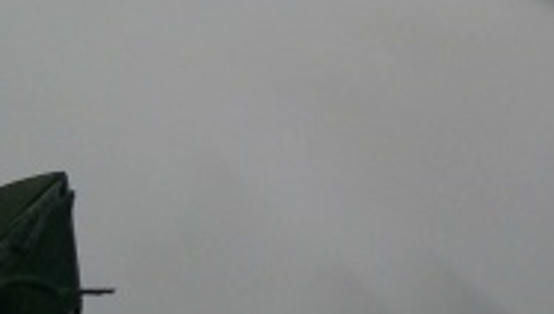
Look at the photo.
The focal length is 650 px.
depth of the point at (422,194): 15 centimetres
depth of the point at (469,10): 18 centimetres
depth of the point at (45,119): 18 centimetres
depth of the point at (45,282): 8 centimetres
